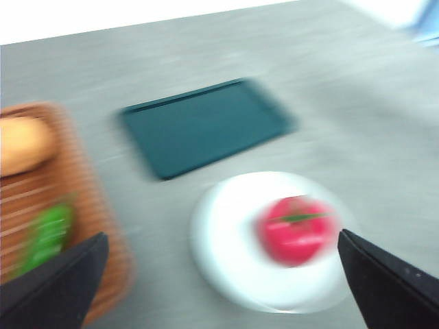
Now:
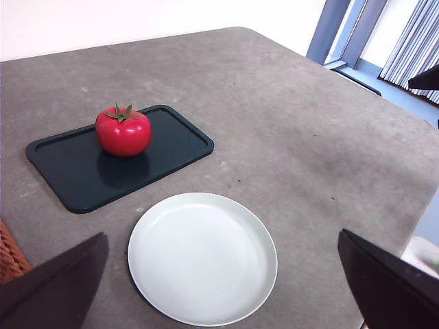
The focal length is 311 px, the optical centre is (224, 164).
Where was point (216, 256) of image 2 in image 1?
hidden
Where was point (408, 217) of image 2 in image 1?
out of view
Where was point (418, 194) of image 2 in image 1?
out of view
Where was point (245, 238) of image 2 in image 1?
hidden
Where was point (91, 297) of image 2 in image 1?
on the gripper
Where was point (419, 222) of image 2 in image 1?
out of view
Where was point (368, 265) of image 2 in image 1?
on the gripper
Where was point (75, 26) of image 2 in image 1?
out of view
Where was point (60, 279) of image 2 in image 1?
on the gripper
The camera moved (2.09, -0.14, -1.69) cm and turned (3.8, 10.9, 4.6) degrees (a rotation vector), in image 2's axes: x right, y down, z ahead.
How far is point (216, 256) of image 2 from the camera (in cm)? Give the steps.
Match in image 1: hidden, so can't triangulate
Estimated depth ~ 40.4 cm
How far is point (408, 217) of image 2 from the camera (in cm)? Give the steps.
Match in image 1: out of view, so can't triangulate
Estimated depth ~ 54.8 cm
